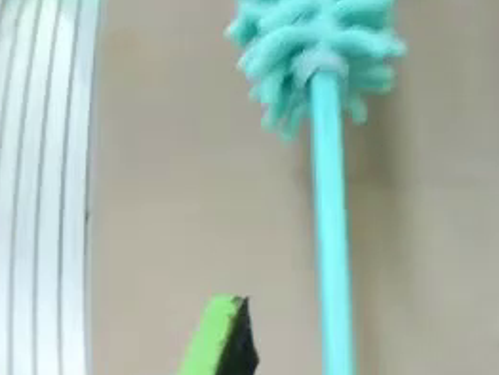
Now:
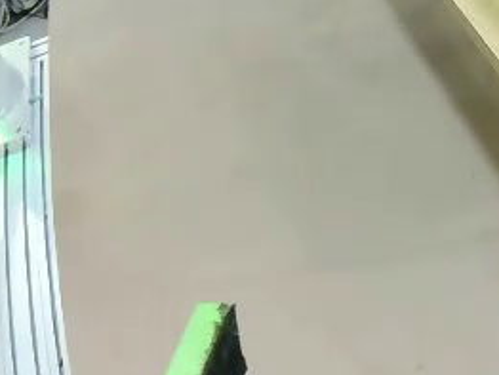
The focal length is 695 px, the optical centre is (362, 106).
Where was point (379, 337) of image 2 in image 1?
[439, 276]
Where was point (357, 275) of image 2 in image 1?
[427, 195]
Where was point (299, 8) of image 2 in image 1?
out of view
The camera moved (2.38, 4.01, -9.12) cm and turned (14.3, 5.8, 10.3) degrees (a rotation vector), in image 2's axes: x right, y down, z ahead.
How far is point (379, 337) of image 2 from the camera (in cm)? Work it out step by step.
Match in image 1: (439, 276)
Lens distortion: too large to triangulate
Depth ≈ 50.8 cm
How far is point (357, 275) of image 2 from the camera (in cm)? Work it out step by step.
Match in image 1: (427, 195)
Lens distortion: small
With the camera's turn undone = (427, 195) rotated by (-14.3, -5.8, -10.3) degrees = (390, 371)
Shift in y = 371 - 275 = 96 px
Pixels from centre = 371 - 106 = 265 px
Depth = (focal length · move down - pixels from centre · move ahead) / shift = (695 · 4.01 - 265 · (-9.12)) / 96 = (2786.95 - (-2416.8)) / 96 = 5203.75 / 96 = 54.2 cm
